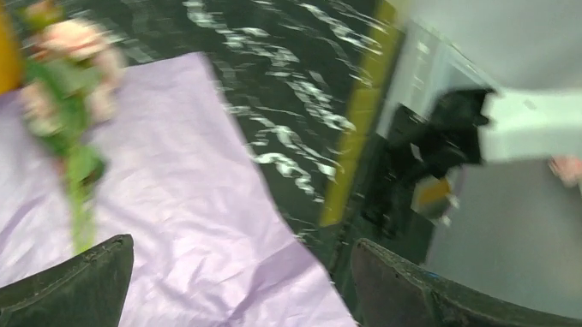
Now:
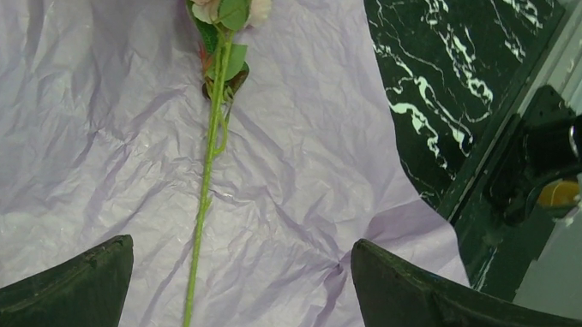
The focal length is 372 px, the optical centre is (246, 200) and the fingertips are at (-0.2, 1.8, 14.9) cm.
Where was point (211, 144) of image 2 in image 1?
[78, 242]
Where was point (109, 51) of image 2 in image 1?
out of view
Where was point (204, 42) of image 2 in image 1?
[54, 149]
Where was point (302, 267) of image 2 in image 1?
out of view
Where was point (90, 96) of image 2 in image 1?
out of view
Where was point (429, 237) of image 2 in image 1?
[302, 278]
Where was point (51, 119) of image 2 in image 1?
out of view
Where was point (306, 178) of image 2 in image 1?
[183, 247]
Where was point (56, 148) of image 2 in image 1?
out of view
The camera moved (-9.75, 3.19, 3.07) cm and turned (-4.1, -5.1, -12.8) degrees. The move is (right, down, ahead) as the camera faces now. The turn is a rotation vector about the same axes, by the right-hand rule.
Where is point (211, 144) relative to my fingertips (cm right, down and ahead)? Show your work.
Same point in image 1: (78, 242)
Lens distortion: small
Corrected for the turn = (78, 242) rotated by (4.1, 5.1, 12.8) degrees = (115, 181)
Disparity in x = 115 − 211 = -96 px
Pixels from centre = 115 − 246 = -131 px
Depth = (focal length × move right − pixels from centre × move ahead) ÷ disparity = (372 × (-9.75) − (-131) × 3.07) ÷ (-96) = (-3627 − (-402.17)) ÷ (-96) = -3224.83 ÷ (-96) = 33.6 cm
Right of the camera = (x − centre x) × depth ÷ focal length = (211 − 246) × 33.6 ÷ 372 = -3.2 cm
Down from the camera = (y − centre y) × depth ÷ focal length = (144 − 200) × 33.6 ÷ 372 = -5.1 cm
From the fingertips = (right, down, depth) − fingertips = (-3.2, -5.1, 33.6) − (-0.2, 1.8, 14.9) = (-3.0, -6.9, 18.7) cm
Between the fingers? no
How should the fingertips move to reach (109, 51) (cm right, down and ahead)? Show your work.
Same point in image 1: out of view, so can't triangulate
Depth ≈ 30.0 cm
Right of the camera = (x − centre x) × depth ÷ focal length = (109 − 246) × 30.0 ÷ 372 = -11.0 cm
Down from the camera = (y − centre y) × depth ÷ focal length = (51 − 200) × 30.0 ÷ 372 = -12.0 cm
From the fingertips = (right, down, depth) − fingertips = (-11.0, -12.0, 30.0) − (-0.2, 1.8, 14.9) = (-10.8, -13.8, 15.1) cm
Between the fingers? no
